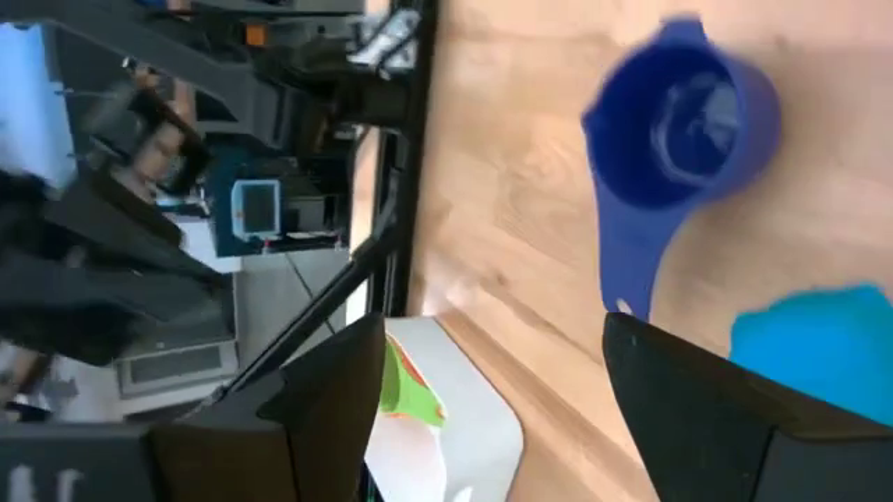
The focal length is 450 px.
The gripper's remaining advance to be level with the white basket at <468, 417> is 7 in.
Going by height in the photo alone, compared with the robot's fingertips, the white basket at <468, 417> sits lower.
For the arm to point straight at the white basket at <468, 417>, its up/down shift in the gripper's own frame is 7 in down.
